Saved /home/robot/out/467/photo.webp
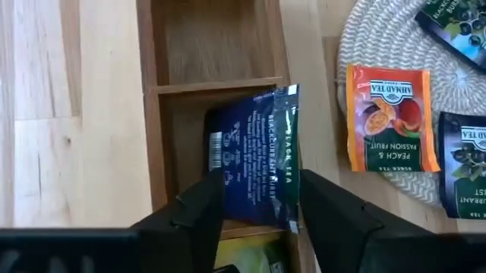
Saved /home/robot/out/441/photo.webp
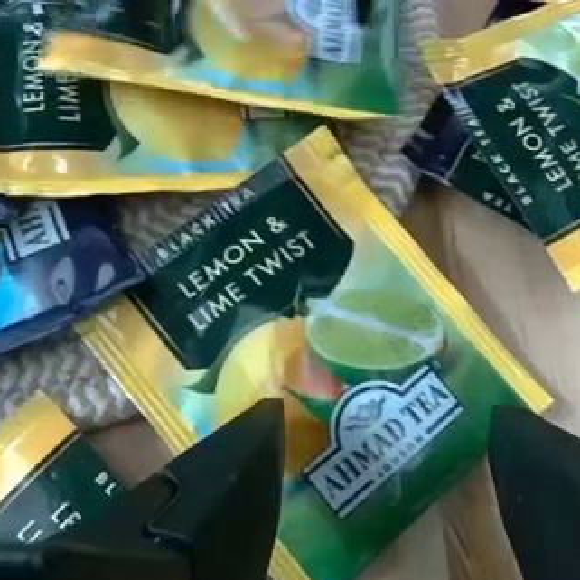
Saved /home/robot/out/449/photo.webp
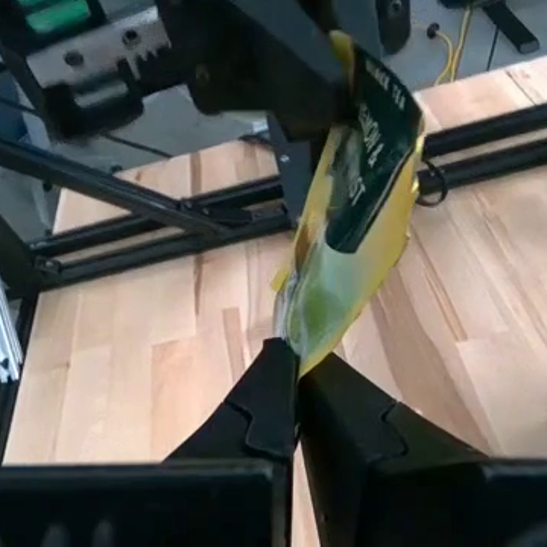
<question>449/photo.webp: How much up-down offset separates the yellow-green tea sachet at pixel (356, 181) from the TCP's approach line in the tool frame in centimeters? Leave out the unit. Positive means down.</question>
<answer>-3.8</answer>
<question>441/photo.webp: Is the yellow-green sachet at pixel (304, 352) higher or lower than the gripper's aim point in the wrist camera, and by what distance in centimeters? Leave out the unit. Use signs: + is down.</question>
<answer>-1.1</answer>
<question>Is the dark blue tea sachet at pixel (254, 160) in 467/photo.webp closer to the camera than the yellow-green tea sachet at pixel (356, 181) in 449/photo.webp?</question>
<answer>No.</answer>
